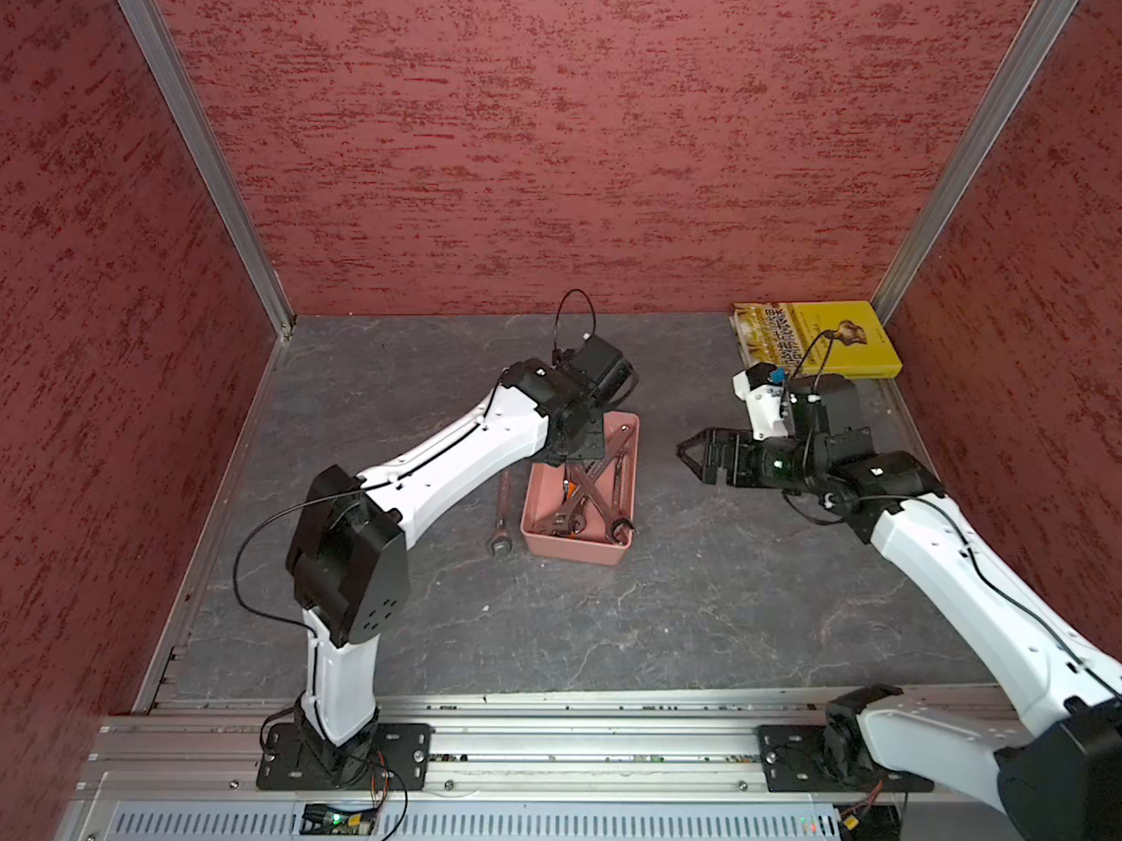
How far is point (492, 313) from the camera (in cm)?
126.2
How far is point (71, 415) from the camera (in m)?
0.719
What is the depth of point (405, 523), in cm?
48.7
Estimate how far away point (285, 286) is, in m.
1.209
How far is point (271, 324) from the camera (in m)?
1.237
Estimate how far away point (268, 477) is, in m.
1.013
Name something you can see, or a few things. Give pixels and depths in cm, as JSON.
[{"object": "aluminium front rail frame", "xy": [508, 763], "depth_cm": 76.5}]
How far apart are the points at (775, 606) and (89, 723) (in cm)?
90.3
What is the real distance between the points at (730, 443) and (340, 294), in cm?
85.0
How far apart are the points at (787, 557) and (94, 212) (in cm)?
104.5
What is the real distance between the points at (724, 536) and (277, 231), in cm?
93.0
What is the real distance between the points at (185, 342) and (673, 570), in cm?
81.7
